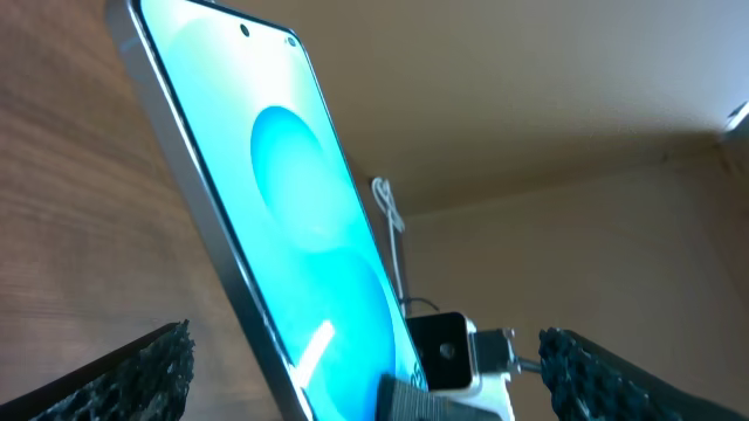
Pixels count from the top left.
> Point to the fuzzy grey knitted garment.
The camera can't see the fuzzy grey knitted garment from here.
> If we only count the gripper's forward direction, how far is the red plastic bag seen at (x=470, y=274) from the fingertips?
There isn't a red plastic bag in this view.
